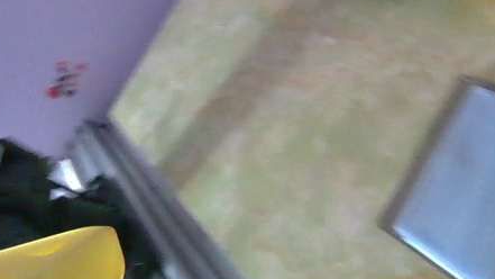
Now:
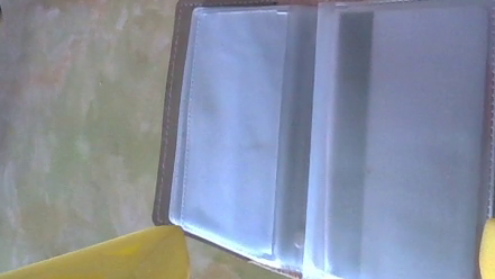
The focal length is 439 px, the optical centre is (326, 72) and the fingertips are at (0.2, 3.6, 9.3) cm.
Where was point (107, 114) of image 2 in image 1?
[352, 129]
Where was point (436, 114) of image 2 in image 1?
out of view
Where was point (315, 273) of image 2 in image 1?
out of view
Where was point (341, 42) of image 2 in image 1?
out of view
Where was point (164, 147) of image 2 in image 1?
[406, 173]
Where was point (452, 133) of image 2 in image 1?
out of view
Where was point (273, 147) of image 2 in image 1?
out of view
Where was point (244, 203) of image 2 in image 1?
[474, 240]
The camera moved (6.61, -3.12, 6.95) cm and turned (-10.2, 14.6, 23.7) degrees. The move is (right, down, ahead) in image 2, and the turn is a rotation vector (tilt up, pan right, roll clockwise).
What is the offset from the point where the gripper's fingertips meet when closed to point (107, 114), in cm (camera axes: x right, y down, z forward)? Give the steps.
In image 1: (352, 129)
Lens distortion: small
Corrected for the turn = (352, 129) rotated by (10.2, -14.6, -23.7) degrees = (247, 60)
Disparity in x = 247 - 107 = 140 px
Pixels from centre = 247 - 326 = -79 px
Depth = (focal length * move right - pixels from centre * move ahead) / disparity = (439 * 6.61 - (-79) * 6.95) / 140 = (2901.79 - (-549.05)) / 140 = 3450.84 / 140 = 24.6 cm
Right of the camera = (x - centre x) * depth / focal length = (107 - 326) * 24.6 / 439 = -12.3 cm
Down from the camera = (y - centre y) * depth / focal length = (114 - 72) * 24.6 / 439 = 2.4 cm
From the fingertips = (right, down, depth) - fingertips = (-12.3, 2.4, 24.6) - (0.2, 3.6, 9.3) = (-12.5, -1.2, 15.3) cm
Is that point where the fingertips would close? no
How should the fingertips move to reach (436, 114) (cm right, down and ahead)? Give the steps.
In image 1: out of view, so can't triangulate
Depth ~ 12.4 cm
Right of the camera = (x - centre x) * depth / focal length = (436 - 326) * 12.4 / 439 = 3.1 cm
Down from the camera = (y - centre y) * depth / focal length = (114 - 72) * 12.4 / 439 = 1.2 cm
From the fingertips = (right, down, depth) - fingertips = (3.1, 1.2, 12.4) - (0.2, 3.6, 9.3) = (2.9, -2.4, 3.1) cm
Is that point where the fingertips would close? no
